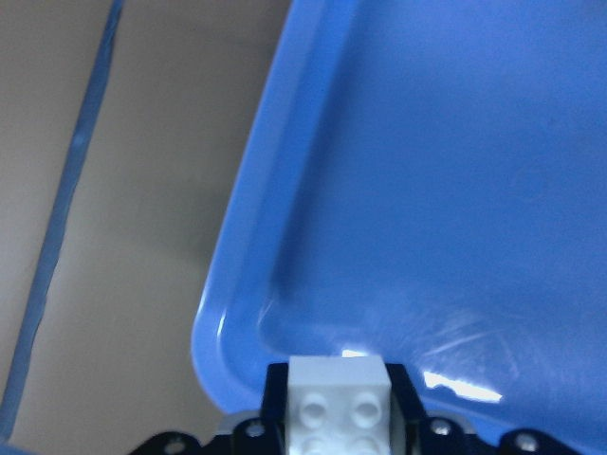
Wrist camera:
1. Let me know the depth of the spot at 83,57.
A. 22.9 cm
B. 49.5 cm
A. 22.9 cm
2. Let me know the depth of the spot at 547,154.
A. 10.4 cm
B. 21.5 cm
B. 21.5 cm
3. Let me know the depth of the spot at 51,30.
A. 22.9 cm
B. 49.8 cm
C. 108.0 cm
A. 22.9 cm
